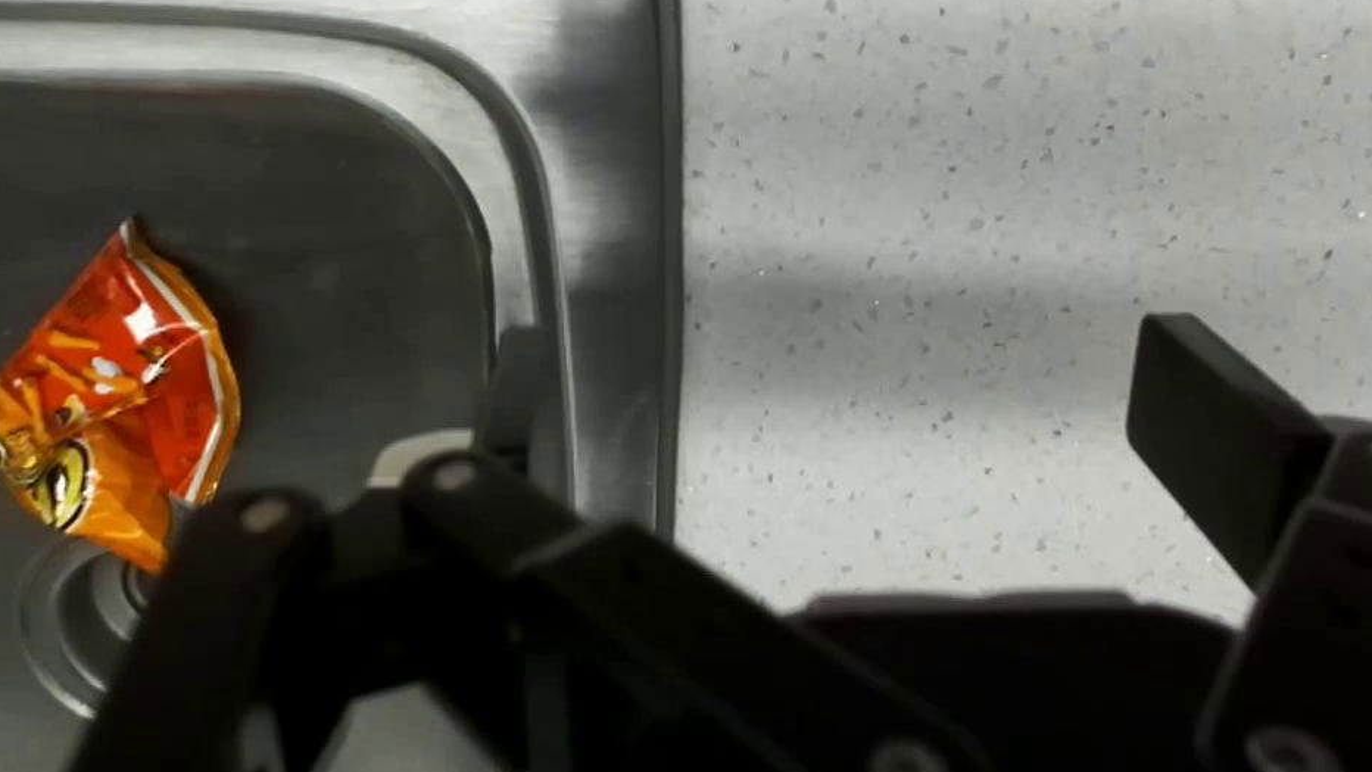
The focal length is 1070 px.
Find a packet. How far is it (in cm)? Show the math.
Location: (97, 423)
Edges: (37, 516), (210, 315)
Size in pixels = sqrt((210 - 37)^2 + (516 - 315)^2) = 265 px
Actual size ≈ 9.4 cm
Distance from the camera = focal length * actual size / size in pixels = 1070 * 9.4 / 265 = 38.0 cm
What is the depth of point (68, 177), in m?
0.403
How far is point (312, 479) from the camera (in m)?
0.452
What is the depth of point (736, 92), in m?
0.262
